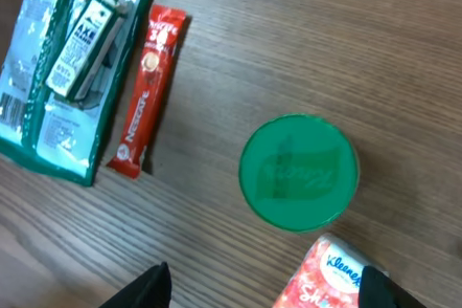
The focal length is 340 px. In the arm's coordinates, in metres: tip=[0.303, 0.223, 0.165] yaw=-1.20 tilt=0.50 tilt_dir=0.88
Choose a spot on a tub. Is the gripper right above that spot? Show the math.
Tub: pixel (299, 172)
Going straight down, the gripper lands at: (309, 223)
Error right in the image ≈ -0.006 m
Error up in the image ≈ 0.027 m
Image right, in the arm's axes = (cos(yaw), sin(yaw)) = (cos(-1.20), sin(-1.20)) = (0.362, -0.932)
Image up, in the arm's axes = (-sin(yaw), cos(yaw)) = (0.932, 0.362)
Move = error right * image right + error up * image up = -0.006 * (0.362, -0.932) + 0.027 * (0.932, 0.362) = (0.023, 0.015) m
Goal = tip + move = (0.303, 0.223) + (0.023, 0.015) = (0.326, 0.238) m
Distance to move = sqrt(0.023^2 + 0.015^2) = 0.027 m
Lined up (within 0.02 m)? 0.027 >= 0.02, so no
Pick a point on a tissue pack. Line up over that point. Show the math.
Tissue pack: pixel (318, 289)
Going straight down, the gripper lands at: (309, 223)
Error right in the image ≈ -0.001 m
Error up in the image ≈ -0.059 m
Image right, in the arm's axes = (cos(yaw), sin(yaw)) = (cos(-1.20), sin(-1.20)) = (0.362, -0.932)
Image up, in the arm's axes = (-sin(yaw), cos(yaw)) = (0.932, 0.362)
Move = error right * image right + error up * image up = -0.001 * (0.362, -0.932) + (-0.059) * (0.932, 0.362) = (-0.055, -0.020) m
Goal = tip + move = (0.303, 0.223) + (-0.055, -0.020) = (0.248, 0.203) m
Distance to move = sqrt((-0.055)^2 + (-0.020)^2) = 0.059 m
Lined up to begin with (within 0.02 m)? 0.059 >= 0.02, so no
